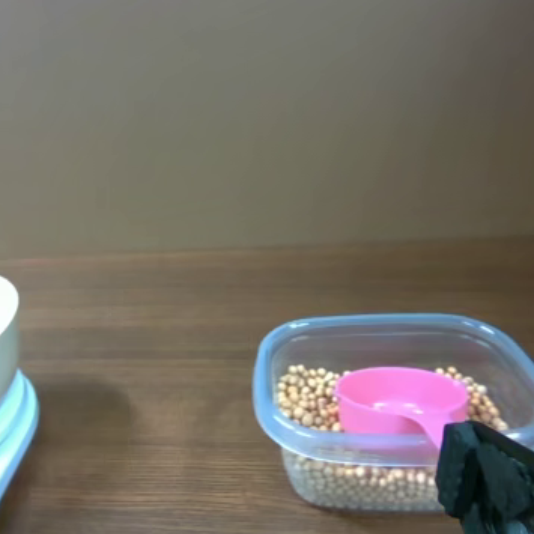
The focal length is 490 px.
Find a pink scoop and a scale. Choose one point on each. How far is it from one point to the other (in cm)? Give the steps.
Pink scoop: at (396, 400), depth ≈ 31.3 cm
Scale: at (11, 423), depth ≈ 32.8 cm
Difference in the image plane ≈ 25.5 cm
Depth difference = 32.8 − 31.3 = 1.5 cm
Straight-line distance = √(difference in the image plane² + depth difference²) = √(25.5² + 1.5²) = 25.5 cm
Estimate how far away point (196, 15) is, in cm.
52.2
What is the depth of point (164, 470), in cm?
32.2
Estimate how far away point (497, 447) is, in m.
0.081
